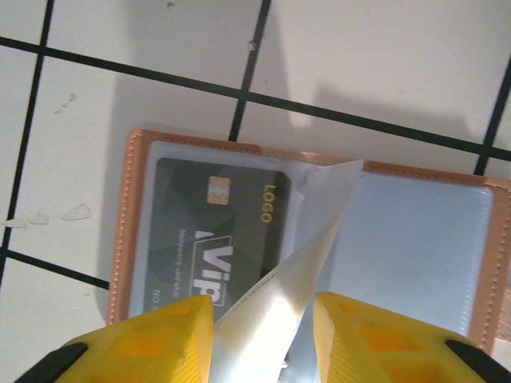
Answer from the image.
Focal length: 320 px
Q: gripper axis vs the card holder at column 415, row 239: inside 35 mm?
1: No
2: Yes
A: 1
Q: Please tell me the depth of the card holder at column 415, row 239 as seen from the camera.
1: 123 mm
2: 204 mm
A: 1
